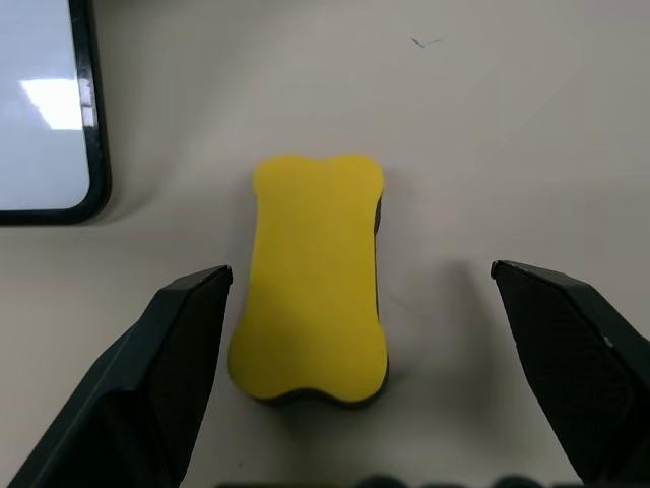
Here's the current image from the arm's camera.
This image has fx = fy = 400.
<question>Which one is closer to the lens, pixel (611,395) or the yellow eraser at pixel (314,273), in this image?</question>
<answer>Pixel (611,395).</answer>
<question>Which one is closer to the lens, pixel (235,84) or pixel (18,199), in this image?</question>
<answer>Pixel (18,199).</answer>
<question>Which one is closer to the lens, pixel (102,236) or pixel (245,389), in this image?</question>
<answer>Pixel (245,389).</answer>
<question>From the camera, how far is pixel (181,175)? Use mm.</question>
<answer>That's 124 millimeters.</answer>
<question>Give the depth of pixel (327,192) relative to the camera. Use mm.</question>
<answer>About 108 millimeters.</answer>
<question>How far is pixel (181,175) away from the yellow eraser at pixel (314,273)? Use mm.</question>
<answer>They're about 56 millimeters apart.</answer>
<question>Work out how far pixel (611,395) is from pixel (245,389). Use mm.</question>
<answer>Around 68 millimeters.</answer>
<question>how far apart pixel (235,84) and pixel (102,236)
Use mm.</question>
<answer>Roughly 64 millimeters.</answer>
